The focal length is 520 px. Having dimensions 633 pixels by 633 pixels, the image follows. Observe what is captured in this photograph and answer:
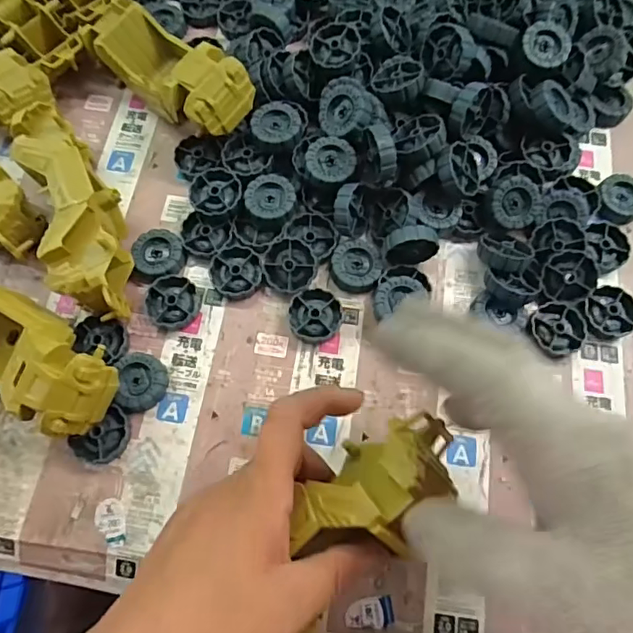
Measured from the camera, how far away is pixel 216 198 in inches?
15.45

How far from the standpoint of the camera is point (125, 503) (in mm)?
341

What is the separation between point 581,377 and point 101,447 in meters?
0.334

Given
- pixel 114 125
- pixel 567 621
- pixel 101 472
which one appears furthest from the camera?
pixel 114 125

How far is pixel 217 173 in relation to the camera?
398mm

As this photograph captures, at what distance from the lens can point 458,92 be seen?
14.91 inches

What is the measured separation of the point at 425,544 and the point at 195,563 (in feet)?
0.326

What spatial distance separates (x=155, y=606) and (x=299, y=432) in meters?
0.096

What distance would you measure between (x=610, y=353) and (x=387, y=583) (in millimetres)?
227

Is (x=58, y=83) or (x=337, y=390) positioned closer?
(x=337, y=390)

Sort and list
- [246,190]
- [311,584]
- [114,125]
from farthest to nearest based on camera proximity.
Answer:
[114,125]
[246,190]
[311,584]

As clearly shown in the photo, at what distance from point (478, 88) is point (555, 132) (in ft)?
0.251

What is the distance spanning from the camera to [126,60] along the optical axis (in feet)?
1.393

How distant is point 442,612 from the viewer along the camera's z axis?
0.322 meters

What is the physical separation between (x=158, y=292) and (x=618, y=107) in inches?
15.94

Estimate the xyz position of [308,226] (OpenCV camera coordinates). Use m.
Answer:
(-0.006, -0.068, 0.396)

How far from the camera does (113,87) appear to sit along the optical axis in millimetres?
459

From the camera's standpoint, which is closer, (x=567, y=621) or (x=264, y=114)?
(x=567, y=621)

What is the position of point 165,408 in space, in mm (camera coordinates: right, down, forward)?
(-104, 63, 361)

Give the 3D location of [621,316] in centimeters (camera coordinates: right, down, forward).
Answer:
(22.1, 0.0, 37.9)

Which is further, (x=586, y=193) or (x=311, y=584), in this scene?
(x=586, y=193)

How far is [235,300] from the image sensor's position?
387mm

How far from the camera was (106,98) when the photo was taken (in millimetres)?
454
